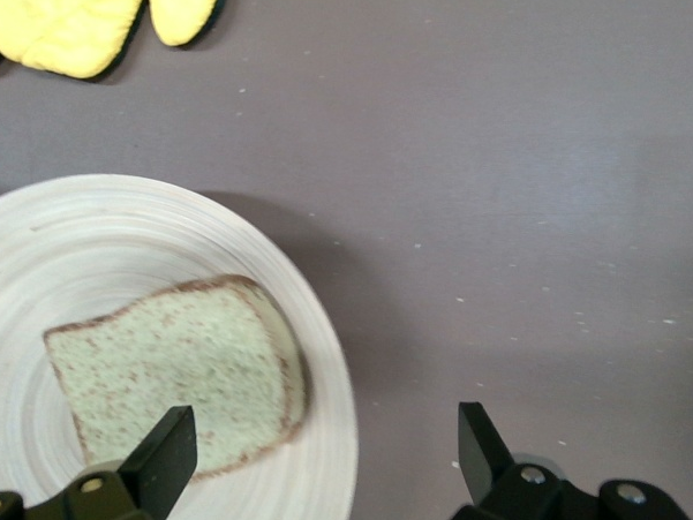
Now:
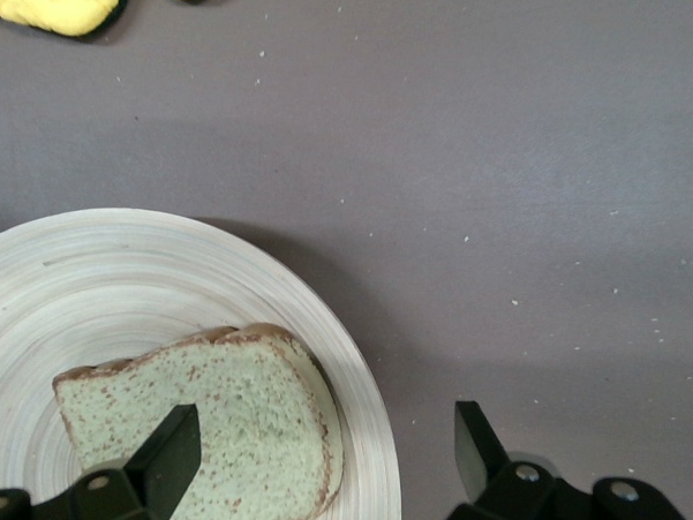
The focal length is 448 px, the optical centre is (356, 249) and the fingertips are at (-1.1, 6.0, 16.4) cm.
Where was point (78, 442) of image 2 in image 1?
[68, 388]
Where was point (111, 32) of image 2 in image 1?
[114, 74]
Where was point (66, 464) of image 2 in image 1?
[58, 411]
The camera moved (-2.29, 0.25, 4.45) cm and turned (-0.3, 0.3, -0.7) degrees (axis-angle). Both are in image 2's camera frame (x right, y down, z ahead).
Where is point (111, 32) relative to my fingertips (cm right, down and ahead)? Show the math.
In image 1: (114, 74)
Lens distortion: small
Corrected for the turn = (114, 74) rotated by (0.3, -0.3, 0.7) degrees = (113, 68)
Disparity in y = 68 - 32 = 36 px
Pixels from centre = 68 - 249 = -181 px
Depth = (focal length · move down - pixels from centre · move ahead) / disparity = (448 · 0.25 - (-181) · 4.45) / 36 = (112 - (-805.45)) / 36 = 917.45 / 36 = 25.5 cm
Right of the camera ≈ -14.2 cm
Down from the camera ≈ -12.5 cm
From the fingertips = (right, down, depth) - fingertips = (-14.2, -12.5, 25.5) - (-1.1, 6.0, 16.4) = (-13.1, -18.5, 9.1) cm
Between the fingers? no
